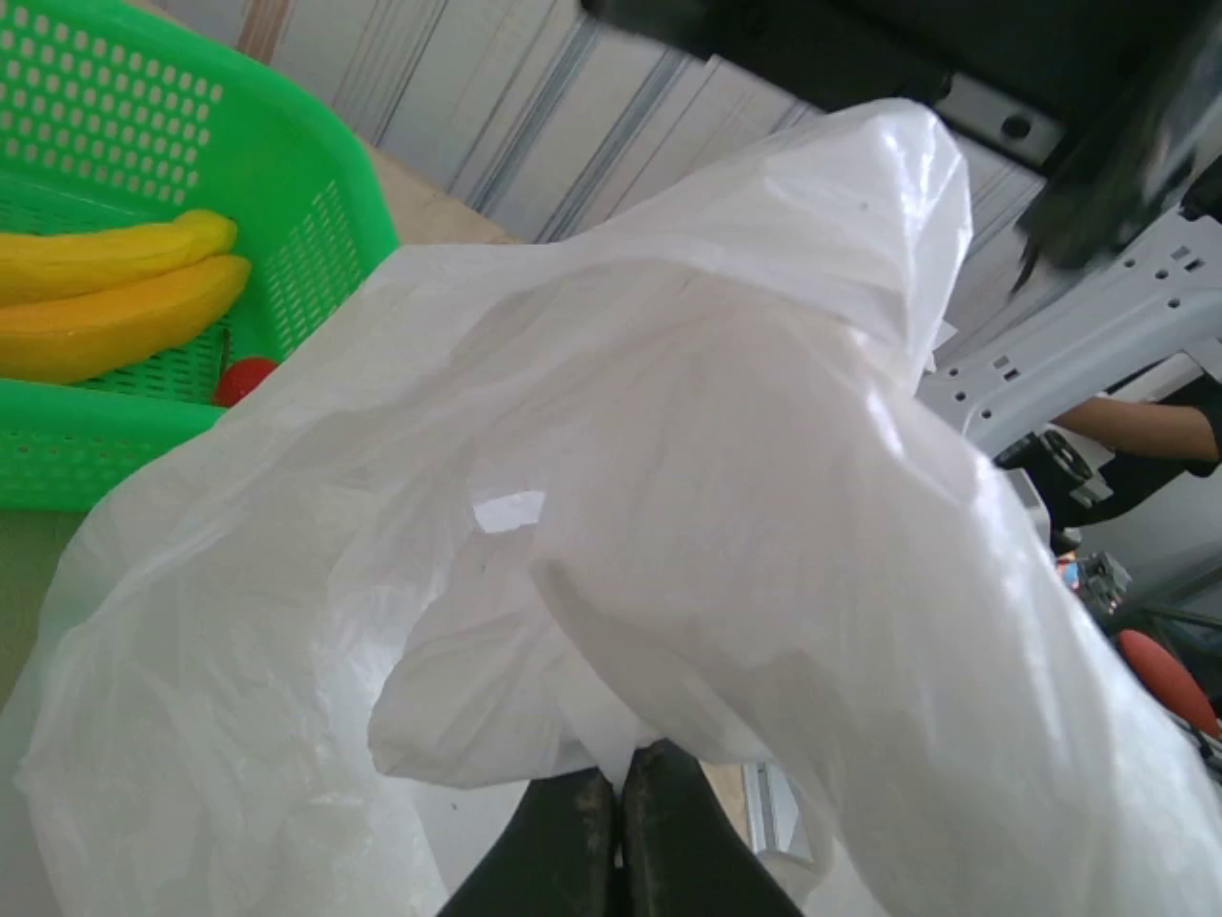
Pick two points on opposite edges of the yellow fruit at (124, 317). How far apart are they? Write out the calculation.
Actual span ~ 3.2 cm
Edge pixels: (118, 289), (135, 362)
Span in the image = sqrt((135 - 118)**2 + (362 - 289)**2) = 75 px
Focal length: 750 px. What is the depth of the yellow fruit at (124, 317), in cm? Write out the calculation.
Depth = focal length * actual span / span in the image = 750 * 3.2 / 75 = 32.0 cm
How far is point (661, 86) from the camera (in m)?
0.642
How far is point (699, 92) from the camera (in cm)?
64.5
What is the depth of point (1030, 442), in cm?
94.9
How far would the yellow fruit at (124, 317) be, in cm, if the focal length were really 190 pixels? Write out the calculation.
Depth = focal length * actual span / span in the image = 190 * 3.2 / 75 = 8.1 cm
